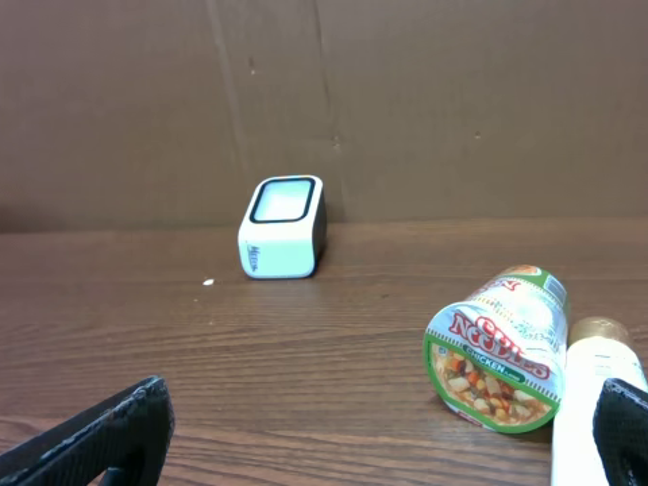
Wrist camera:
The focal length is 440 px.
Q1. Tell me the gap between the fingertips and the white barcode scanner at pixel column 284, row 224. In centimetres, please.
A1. About 42.7 centimetres

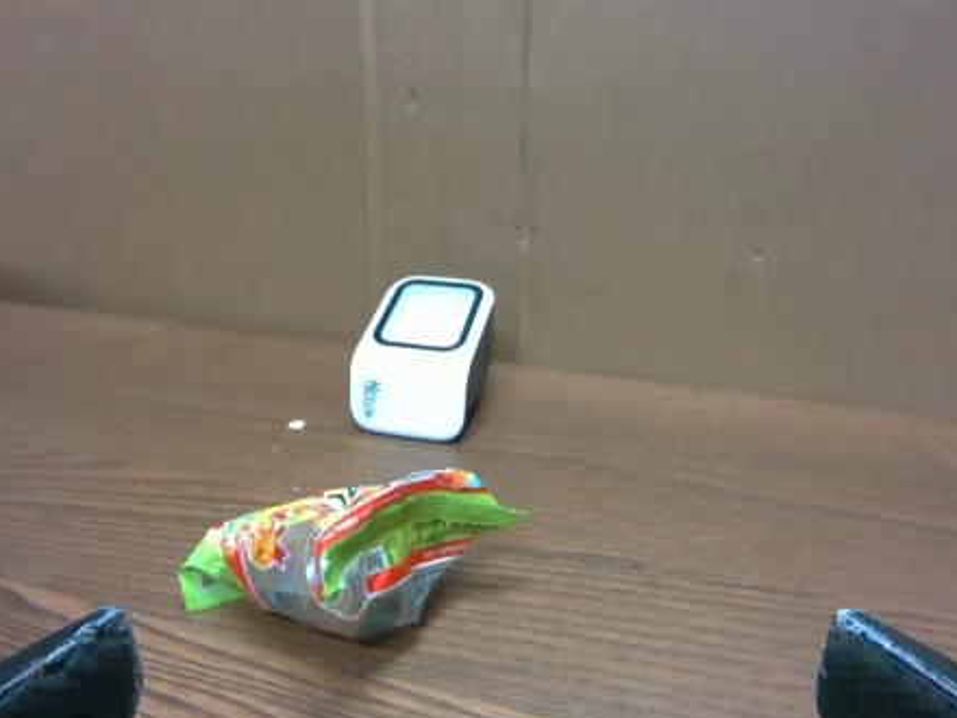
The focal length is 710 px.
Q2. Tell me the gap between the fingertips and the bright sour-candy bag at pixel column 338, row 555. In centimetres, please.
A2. About 21.9 centimetres

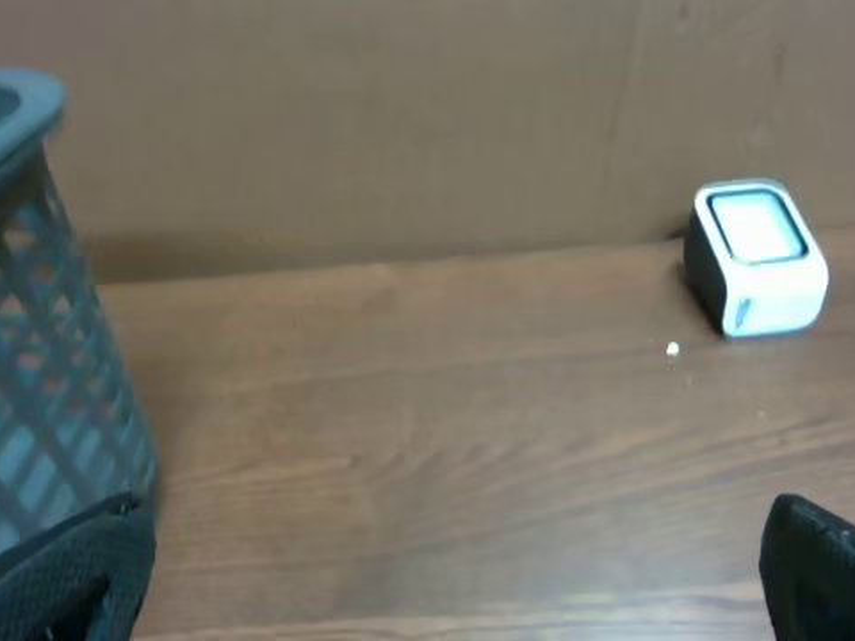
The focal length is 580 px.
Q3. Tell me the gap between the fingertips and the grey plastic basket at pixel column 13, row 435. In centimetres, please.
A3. About 23.3 centimetres

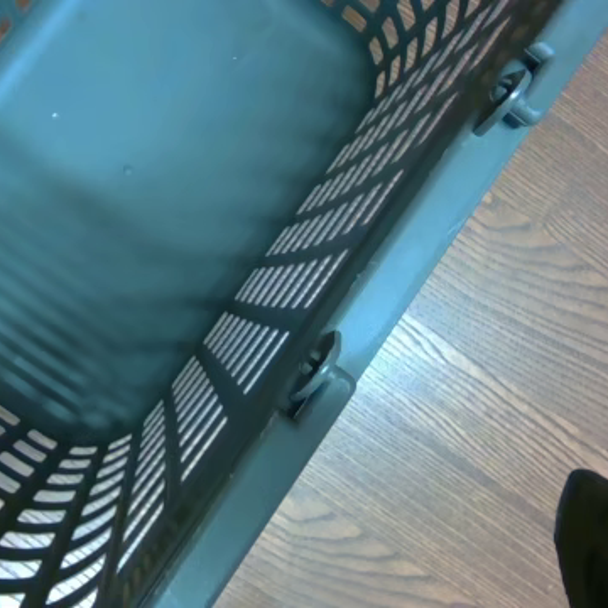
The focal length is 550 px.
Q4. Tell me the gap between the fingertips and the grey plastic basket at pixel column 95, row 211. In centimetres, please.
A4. About 35.6 centimetres

